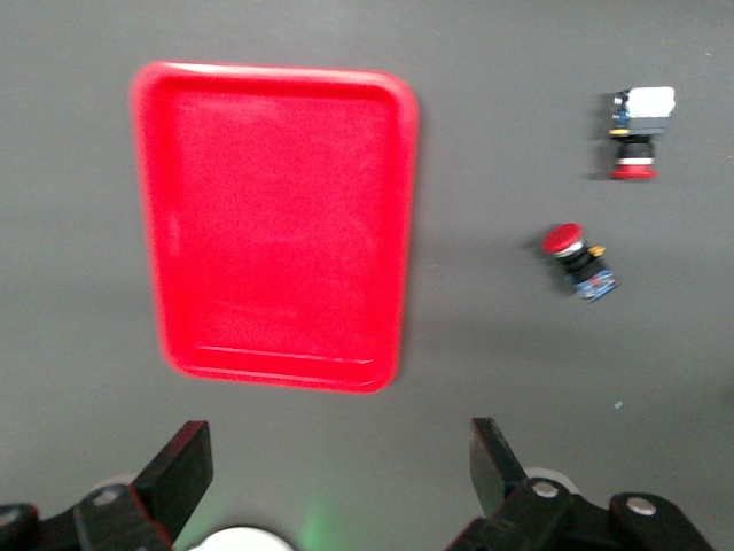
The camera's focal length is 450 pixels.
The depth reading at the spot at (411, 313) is 19.4 in.
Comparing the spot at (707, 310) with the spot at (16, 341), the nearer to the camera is the spot at (707, 310).
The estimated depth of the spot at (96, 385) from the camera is 22.2 in.
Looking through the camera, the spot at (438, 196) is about 17.6 in away.
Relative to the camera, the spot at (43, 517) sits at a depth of 25.8 in.
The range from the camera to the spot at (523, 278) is 18.5 in.
